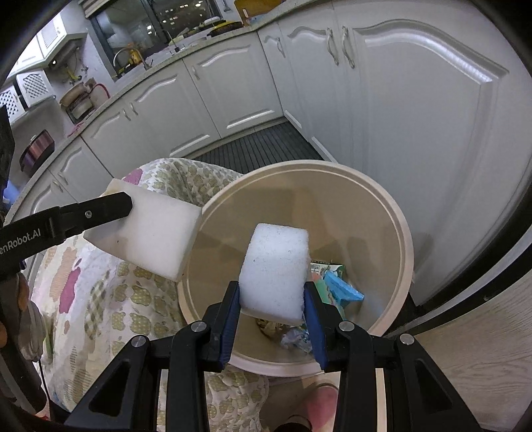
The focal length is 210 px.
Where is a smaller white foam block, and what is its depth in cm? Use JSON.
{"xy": [276, 266], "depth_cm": 11.7}
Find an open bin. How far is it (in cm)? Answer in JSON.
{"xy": [404, 239], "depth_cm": 17.0}
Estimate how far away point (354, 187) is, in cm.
24.5
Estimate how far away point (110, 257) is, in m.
0.18
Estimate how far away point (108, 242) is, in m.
0.12
